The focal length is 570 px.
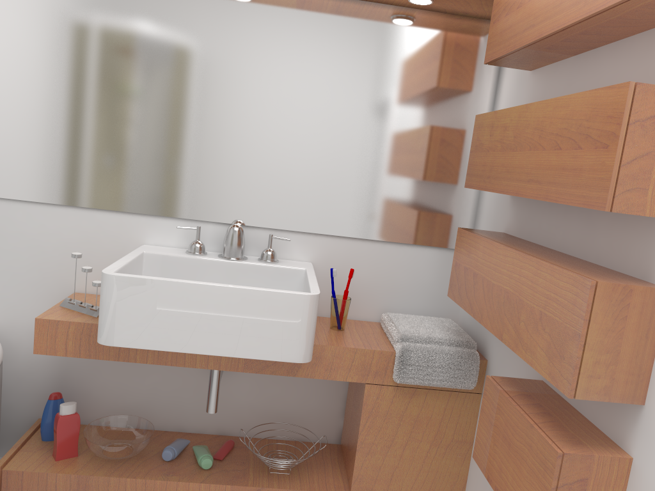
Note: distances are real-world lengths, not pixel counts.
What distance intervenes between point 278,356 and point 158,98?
3.51 feet

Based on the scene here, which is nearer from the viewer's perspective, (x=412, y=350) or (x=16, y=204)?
(x=412, y=350)

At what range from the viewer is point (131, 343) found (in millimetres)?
1687

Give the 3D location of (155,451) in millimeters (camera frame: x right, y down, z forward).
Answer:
(-648, 779, 2141)

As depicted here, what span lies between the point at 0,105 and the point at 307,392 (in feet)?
5.23

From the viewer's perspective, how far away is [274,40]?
6.89ft

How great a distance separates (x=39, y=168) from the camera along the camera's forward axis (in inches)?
82.9

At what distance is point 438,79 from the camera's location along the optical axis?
2169 millimetres

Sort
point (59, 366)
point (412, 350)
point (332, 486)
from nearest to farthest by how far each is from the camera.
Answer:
point (412, 350) → point (332, 486) → point (59, 366)

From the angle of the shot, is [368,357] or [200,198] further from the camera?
[200,198]

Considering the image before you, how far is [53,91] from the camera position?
2069mm

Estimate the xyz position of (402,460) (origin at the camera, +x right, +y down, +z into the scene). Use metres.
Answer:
(0.27, 0.77, 2.02)

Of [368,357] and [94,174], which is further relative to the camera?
[94,174]

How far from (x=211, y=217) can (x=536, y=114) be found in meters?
1.25

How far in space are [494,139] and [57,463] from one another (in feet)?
6.00

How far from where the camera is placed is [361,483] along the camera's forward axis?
2.02 meters

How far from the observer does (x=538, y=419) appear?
4.32 feet

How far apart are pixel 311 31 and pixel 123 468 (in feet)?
5.64

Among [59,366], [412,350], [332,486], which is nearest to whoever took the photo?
[412,350]

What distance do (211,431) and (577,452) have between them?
5.11ft

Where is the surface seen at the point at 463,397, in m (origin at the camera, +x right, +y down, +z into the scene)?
(0.48, 0.54, 2.00)

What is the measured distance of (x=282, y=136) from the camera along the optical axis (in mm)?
2157

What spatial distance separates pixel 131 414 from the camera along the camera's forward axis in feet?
7.50
